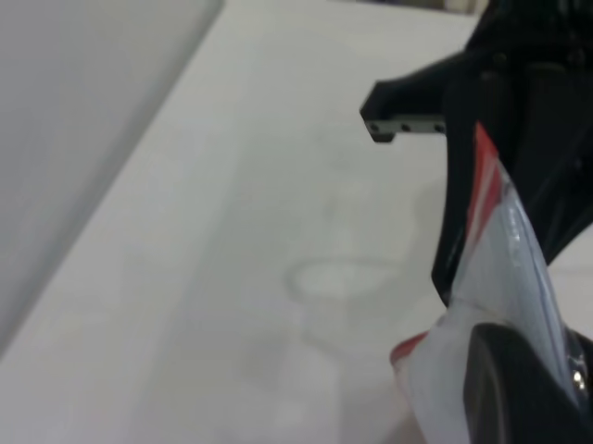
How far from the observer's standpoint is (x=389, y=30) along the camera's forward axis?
582 millimetres

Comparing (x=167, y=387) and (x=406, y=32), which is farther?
(x=406, y=32)

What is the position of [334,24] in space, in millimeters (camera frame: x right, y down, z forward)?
(32, -213, 593)

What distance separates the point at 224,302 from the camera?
1.119 feet

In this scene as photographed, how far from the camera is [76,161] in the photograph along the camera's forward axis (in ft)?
1.180

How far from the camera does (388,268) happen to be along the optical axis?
0.361 meters

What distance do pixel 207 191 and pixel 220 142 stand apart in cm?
5.5

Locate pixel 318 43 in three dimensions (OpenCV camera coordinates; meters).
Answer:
(0.015, -0.183, 0.561)

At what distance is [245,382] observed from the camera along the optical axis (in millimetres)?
306

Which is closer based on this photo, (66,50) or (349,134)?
(66,50)

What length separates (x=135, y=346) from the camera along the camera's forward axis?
316 mm

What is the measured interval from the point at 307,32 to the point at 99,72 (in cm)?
26.7

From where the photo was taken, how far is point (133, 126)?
16.96 inches

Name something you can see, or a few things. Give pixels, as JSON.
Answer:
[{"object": "bag", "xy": [506, 268]}]

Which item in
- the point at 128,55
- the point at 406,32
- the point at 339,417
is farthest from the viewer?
the point at 406,32

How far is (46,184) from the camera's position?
33.2 cm

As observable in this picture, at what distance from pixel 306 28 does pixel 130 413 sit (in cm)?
43.2

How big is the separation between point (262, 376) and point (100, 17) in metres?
0.245
